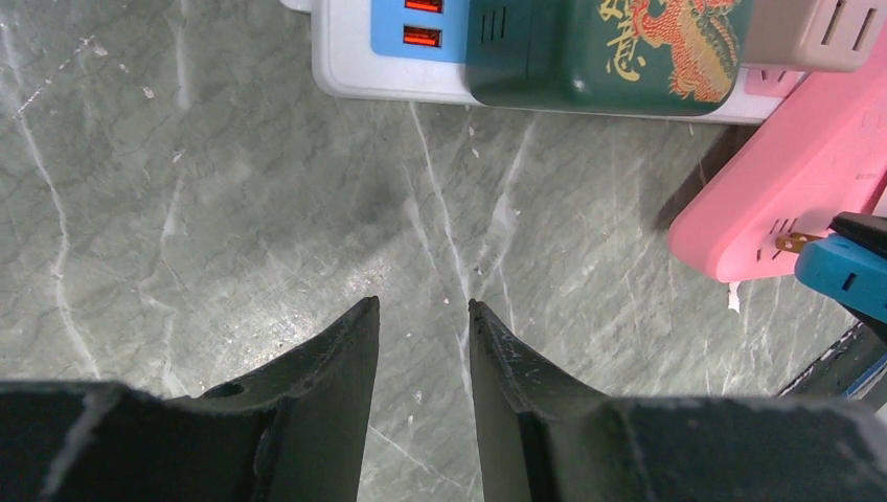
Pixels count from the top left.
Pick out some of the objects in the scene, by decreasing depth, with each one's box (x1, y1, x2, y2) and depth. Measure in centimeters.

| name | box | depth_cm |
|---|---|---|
| pink power strip | [668, 30, 887, 282] | 18.6 |
| beige power plug | [743, 0, 887, 72] | 14.0 |
| white power strip | [281, 0, 783, 124] | 13.7 |
| dark green power adapter | [465, 0, 753, 116] | 10.7 |

